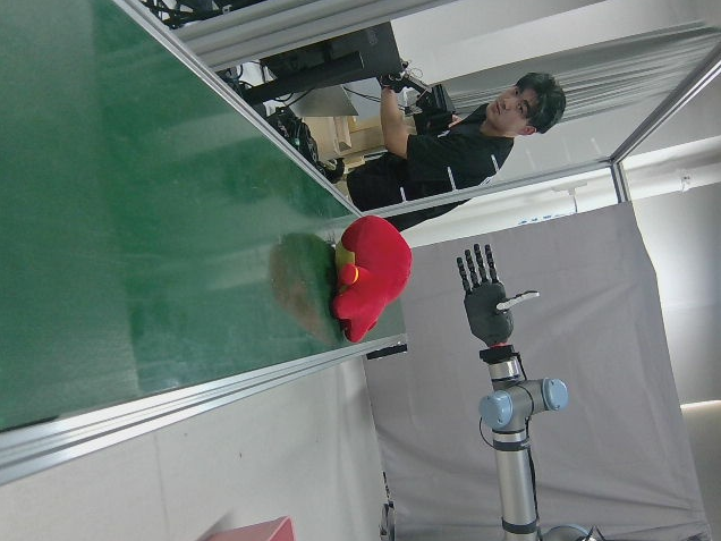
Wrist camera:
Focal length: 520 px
Is the spot at (x=560, y=335) located more distant from the camera compared to the spot at (x=118, y=194)?
=> yes
Depth reading at the spot at (x=671, y=382) in centimeters? A rough figure will do.
=> 154 centimeters
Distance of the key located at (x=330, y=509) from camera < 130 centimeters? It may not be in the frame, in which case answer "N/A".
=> N/A
Give a pixel on a person, and its distance along the optical axis in centimeters. It may not be in the frame, in which case answer "N/A".
=> (x=464, y=151), 187 centimeters
